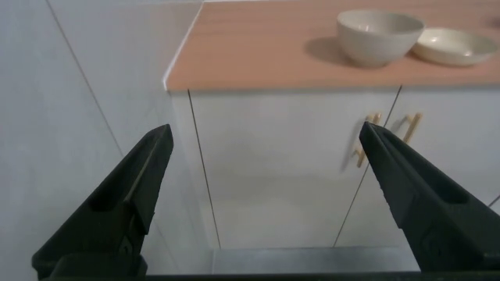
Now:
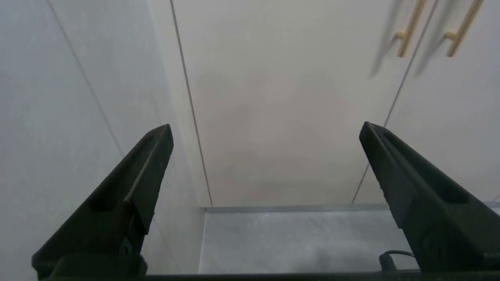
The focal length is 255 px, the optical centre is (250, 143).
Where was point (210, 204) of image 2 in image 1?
[218, 246]
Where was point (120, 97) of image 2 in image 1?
[168, 223]
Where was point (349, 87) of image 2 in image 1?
[324, 178]
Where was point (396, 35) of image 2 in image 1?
[355, 150]
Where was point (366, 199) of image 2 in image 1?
[345, 242]
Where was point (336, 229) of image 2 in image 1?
[321, 263]
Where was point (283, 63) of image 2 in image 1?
[275, 166]
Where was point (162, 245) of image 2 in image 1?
out of view
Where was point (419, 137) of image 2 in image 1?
[381, 207]
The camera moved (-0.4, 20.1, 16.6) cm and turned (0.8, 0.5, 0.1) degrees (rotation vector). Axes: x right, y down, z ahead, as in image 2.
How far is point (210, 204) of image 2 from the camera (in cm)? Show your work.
In image 1: (218, 246)
Lens distortion: small
With the camera's turn undone = (218, 246) rotated by (-0.8, -0.5, -0.1) degrees = (216, 250)
Parallax in y = 250 - 204 = 46 px
Pixels from centre = 250 - 143 = 107 px
Depth = (focal length * move down - pixels from centre * move ahead) / parallax = (255 * 20.1 - 107 * 16.6) / 46 = (5125.5 - 1776.2) / 46 = 3349.3 / 46 = 72.8 cm
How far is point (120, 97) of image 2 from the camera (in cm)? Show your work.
In image 1: (168, 223)
Lens distortion: small
With the camera's turn undone = (168, 223) rotated by (-0.8, -0.5, -0.1) degrees = (165, 227)
Parallax in y = 227 - 97 = 130 px
Pixels from centre = 227 - 143 = 84 px
Depth = (focal length * move down - pixels from centre * move ahead) / parallax = (255 * 20.1 - 84 * 16.6) / 130 = (5125.5 - 1394.4) / 130 = 3731.1 / 130 = 28.7 cm
